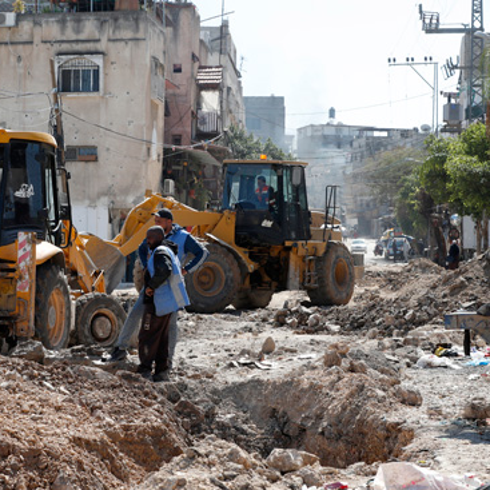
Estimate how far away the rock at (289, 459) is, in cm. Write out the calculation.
Edges: (265, 460), (318, 461)
True size: about 37.0 cm
Size in pixels = sqrt((318 - 265)^2 + (461 - 460)^2) = 53 px
Focal length: about 1870 px
Depth = focal length * true size / size in pixels = 1870 * 37.0 / 53 = 1305.5 cm
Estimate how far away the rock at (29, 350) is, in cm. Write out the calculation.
Edges: (12, 349), (45, 357)
True size: about 29.6 cm
Size in pixels = sqrt((45 - 12)^2 + (357 - 349)^2) = 34 px
Depth = focal length * true size / size in pixels = 1870 * 29.6 / 34 = 1628.0 cm
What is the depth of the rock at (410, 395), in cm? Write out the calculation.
Edges: (394, 392), (422, 400)
True size: about 25.0 cm
Size in pixels = sqrt((422 - 394)^2 + (400 - 392)^2) = 29 px
Depth = focal length * true size / size in pixels = 1870 * 25.0 / 29 = 1612.1 cm
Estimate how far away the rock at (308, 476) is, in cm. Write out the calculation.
Edges: (297, 474), (321, 474)
True size: about 15.4 cm
Size in pixels = 321 - 297 = 24 px
Depth = focal length * true size / size in pixels = 1870 * 15.4 / 24 = 1199.9 cm
